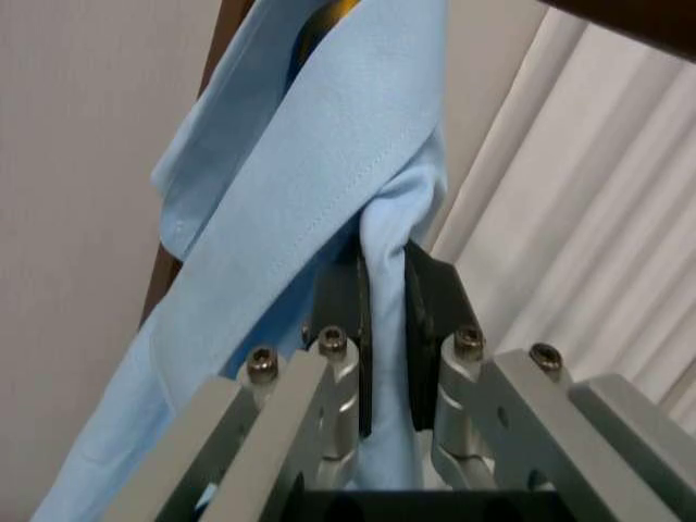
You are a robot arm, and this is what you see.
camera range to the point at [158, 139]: 34.8 cm
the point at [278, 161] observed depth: 12.4 cm
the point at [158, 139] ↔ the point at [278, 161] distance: 28.4 cm
